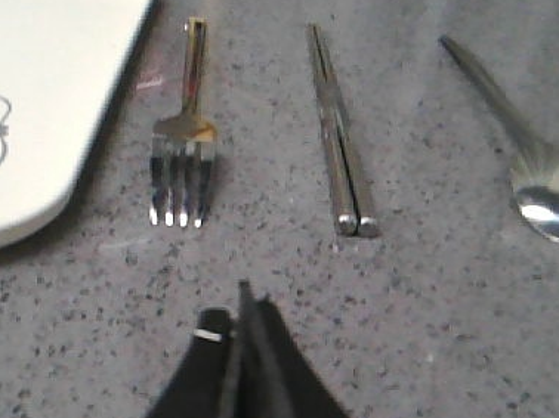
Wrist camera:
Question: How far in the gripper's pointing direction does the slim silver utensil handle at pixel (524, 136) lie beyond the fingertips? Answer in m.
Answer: 0.194 meters ahead.

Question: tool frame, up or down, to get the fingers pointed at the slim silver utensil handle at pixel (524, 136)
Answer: Go down.

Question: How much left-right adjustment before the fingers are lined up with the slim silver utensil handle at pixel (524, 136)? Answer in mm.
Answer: Probably 119 millimeters to the right.

